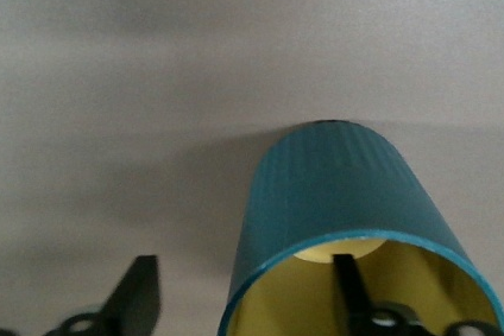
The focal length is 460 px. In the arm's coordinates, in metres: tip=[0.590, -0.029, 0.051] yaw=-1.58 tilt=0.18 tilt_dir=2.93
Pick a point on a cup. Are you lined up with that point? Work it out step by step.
Cup: at (326, 187)
Where the gripper would land: (245, 272)
Offset right in the image ≈ 0.027 m
Offset up in the image ≈ 0.038 m
Image right, in the arm's axes = (cos(yaw), sin(yaw)) = (cos(-1.58), sin(-1.58)) = (-0.009, -1.000)
Image up, in the arm's axes = (-sin(yaw), cos(yaw)) = (1.000, -0.009)
Move = offset right × image right + offset up × image up = 0.027 × (-0.009, -1.000) + 0.038 × (1.000, -0.009) = (0.038, -0.027) m
Goal = tip + move = (0.590, -0.029) + (0.038, -0.027) = (0.628, -0.056) m
Distance to move = √(0.038² + (-0.027)²) = 0.047 m
Lined up (within 0.02 m)? 0.047 ≥ 0.02, so no
